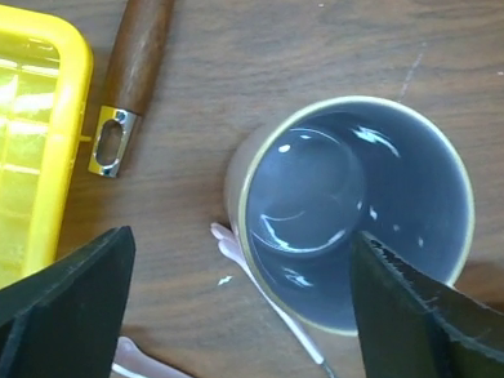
tool tip to the mug located at 349,210 ... 14.9 cm
the metal spatula located at 150,41 side-to-side offset ... 5.1 cm left
